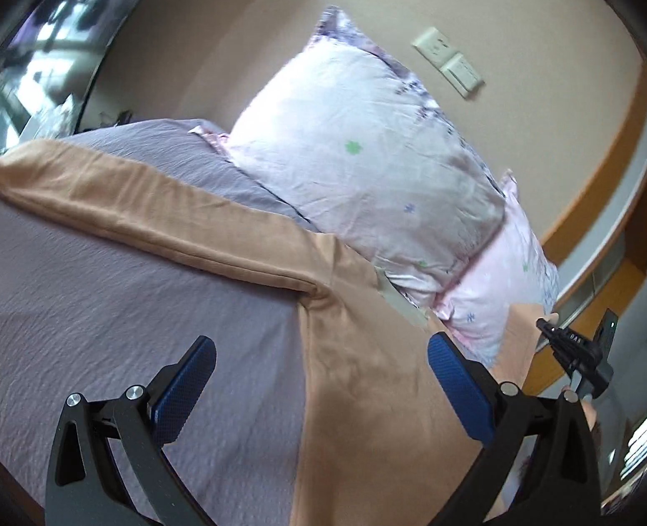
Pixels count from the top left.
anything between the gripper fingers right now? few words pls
No, they're open and empty
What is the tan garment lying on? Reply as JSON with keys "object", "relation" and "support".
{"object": "tan garment", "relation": "on", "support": "bed"}
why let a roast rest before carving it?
Resting lets the juices settle back into the meat so fewer run out when you cut it.
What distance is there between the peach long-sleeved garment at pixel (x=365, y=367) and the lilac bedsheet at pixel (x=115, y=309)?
0.23 metres.
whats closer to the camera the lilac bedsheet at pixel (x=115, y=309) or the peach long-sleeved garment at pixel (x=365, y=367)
The lilac bedsheet.
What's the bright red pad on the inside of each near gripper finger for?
The pads on those near fingers are blue, not red, and the photo doesn't say what they're for.
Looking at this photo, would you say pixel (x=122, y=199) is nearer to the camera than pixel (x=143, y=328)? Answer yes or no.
No.
